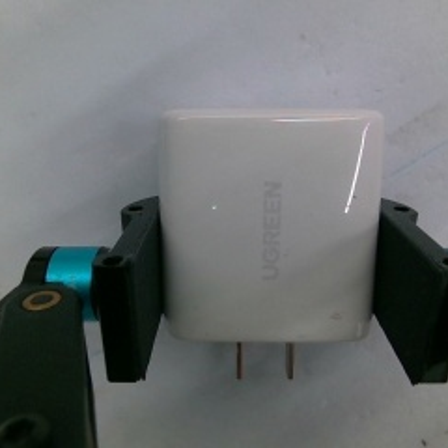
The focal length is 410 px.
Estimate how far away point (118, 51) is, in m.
0.102
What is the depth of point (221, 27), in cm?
10.0
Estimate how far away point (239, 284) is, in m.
0.075
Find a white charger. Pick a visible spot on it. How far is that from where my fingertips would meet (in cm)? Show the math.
Where the fingertips would meet: pixel (262, 251), depth ≈ 11.4 cm
White charger: pixel (269, 172), depth ≈ 7.2 cm
Ahead = object depth − fingertip depth = 7.2 − 11.4 = -4.2 cm
Right of the fingertips ≈ -0.2 cm
Down from the fingertips ≈ -1.7 cm
Total distance = √(ahead² + right² + down²) = √((-4.2)² + (-0.2)² + (-1.7)²) = 4.5 cm
